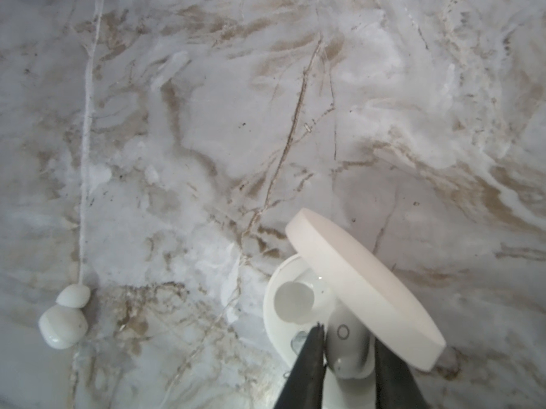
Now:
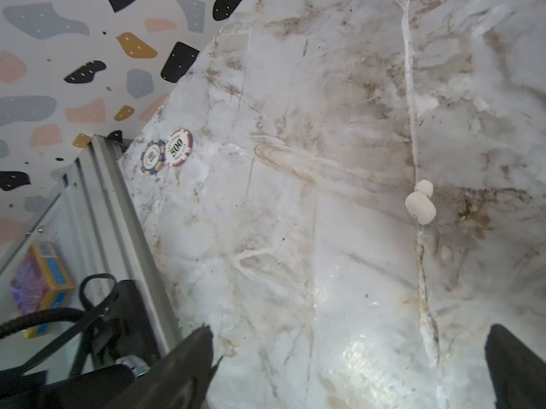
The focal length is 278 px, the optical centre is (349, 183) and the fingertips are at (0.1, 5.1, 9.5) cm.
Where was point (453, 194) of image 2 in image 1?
[115, 296]
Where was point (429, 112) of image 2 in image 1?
[101, 187]
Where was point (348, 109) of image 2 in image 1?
[18, 187]
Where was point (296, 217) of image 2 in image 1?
out of view
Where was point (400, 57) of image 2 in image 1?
[80, 116]
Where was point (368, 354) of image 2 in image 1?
out of view
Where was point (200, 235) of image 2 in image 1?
out of view
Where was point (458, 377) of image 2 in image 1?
out of view
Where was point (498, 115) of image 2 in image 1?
[166, 188]
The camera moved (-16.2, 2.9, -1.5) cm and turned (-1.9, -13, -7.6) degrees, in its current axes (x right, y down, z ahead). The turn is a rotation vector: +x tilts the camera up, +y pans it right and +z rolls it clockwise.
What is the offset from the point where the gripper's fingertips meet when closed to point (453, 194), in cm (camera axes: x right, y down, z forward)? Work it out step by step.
In image 1: (115, 296)
Lens distortion: small
With the camera's turn undone = (115, 296) rotated by (1.9, 13, 7.6) degrees = (199, 247)
Parallax in x = 199 - 453 = -254 px
Pixels from centre = 199 - 349 = -150 px
Depth = (focal length × move right - pixels from centre × move ahead) / parallax = (278 × (-16.2) - (-150) × (-1.5)) / (-254) = (-4503.6 - 225) / (-254) = -4728.6 / (-254) = 18.6 cm
Right of the camera = (x - centre x) × depth / focal length = (453 - 349) × 18.6 / 278 = 7.0 cm
Down from the camera = (y - centre y) × depth / focal length = (194 - 183) × 18.6 / 278 = 0.7 cm
Offset = (right, down, depth) - fingertips = (7.0, 0.7, 18.6) - (0.1, 5.1, 9.5) = (6.9, -4.4, 9.1) cm
If I closed now, would that point be between the fingertips? no
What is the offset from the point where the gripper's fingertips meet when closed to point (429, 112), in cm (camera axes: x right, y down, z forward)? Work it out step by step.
In image 1: (101, 187)
Lens distortion: small
With the camera's turn undone = (101, 187) rotated by (1.9, 13, 7.6) degrees = (198, 154)
Parallax in x = 198 - 429 = -231 px
Pixels from centre = 198 - 349 = -151 px
Depth = (focal length × move right - pixels from centre × move ahead) / parallax = (278 × (-16.2) - (-151) × (-1.5)) / (-231) = (-4503.6 - 226.5) / (-231) = -4730.1 / (-231) = 20.5 cm
Right of the camera ≈ 5.9 cm
Down from the camera ≈ -4.9 cm
Offset = (right, down, depth) - fingertips = (5.9, -4.9, 20.5) - (0.1, 5.1, 9.5) = (5.8, -10.0, 11.0) cm
If I closed now, would that point be between the fingertips? no
